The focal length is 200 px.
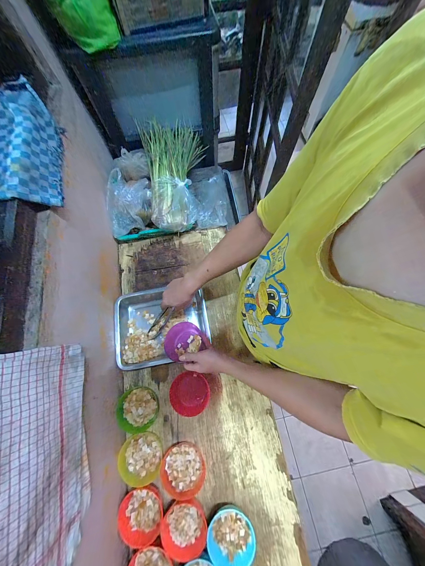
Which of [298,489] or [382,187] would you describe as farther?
[298,489]

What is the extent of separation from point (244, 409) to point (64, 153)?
915mm

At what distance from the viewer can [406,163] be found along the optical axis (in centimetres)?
15.3

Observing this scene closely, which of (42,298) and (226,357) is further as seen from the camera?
(226,357)

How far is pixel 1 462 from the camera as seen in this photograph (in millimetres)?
284

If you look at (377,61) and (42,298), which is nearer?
(377,61)

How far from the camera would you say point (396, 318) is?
15.5 centimetres

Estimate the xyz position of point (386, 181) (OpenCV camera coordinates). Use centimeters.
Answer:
(14.3, -8.3, 16.3)

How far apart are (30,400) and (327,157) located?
56.9 cm

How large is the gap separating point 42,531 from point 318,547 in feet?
4.702

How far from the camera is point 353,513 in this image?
3.500ft

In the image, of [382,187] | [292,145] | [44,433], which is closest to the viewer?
[382,187]

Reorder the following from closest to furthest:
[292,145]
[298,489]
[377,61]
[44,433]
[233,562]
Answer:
[377,61], [44,433], [233,562], [292,145], [298,489]

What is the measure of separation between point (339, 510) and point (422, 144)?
1710mm

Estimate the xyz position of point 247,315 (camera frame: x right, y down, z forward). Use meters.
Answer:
(0.073, 0.068, 0.421)

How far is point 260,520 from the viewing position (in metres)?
0.513

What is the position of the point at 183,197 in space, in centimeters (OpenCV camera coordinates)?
(-11.0, -32.9, 76.3)

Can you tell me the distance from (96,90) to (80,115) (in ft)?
0.341

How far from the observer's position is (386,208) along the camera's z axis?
6.54 inches

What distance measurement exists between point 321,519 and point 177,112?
2.225 meters

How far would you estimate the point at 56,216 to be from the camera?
1.561ft

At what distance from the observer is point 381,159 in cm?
17.1

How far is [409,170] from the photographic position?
15.3cm
